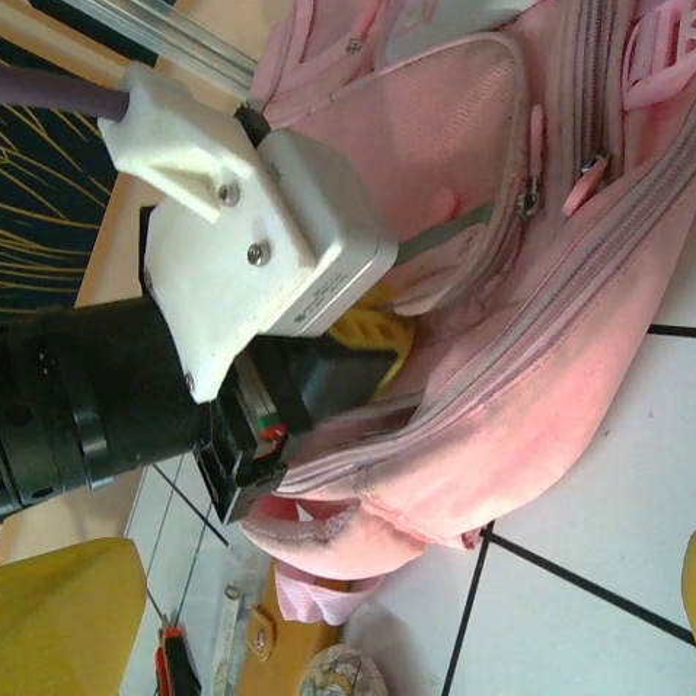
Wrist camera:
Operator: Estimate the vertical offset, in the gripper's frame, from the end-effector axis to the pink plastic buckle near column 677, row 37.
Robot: 3.2 in up
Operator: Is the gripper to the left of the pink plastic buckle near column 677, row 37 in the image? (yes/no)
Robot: Yes
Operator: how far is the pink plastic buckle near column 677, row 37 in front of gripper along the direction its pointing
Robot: About 5.7 in
